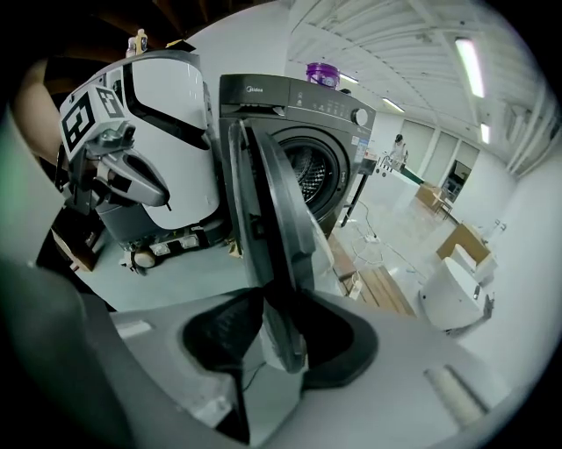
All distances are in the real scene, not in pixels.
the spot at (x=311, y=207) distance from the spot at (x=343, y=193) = 18 centimeters.
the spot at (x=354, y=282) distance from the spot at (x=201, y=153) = 115 centimeters.
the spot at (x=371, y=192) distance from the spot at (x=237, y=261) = 299 centimeters.
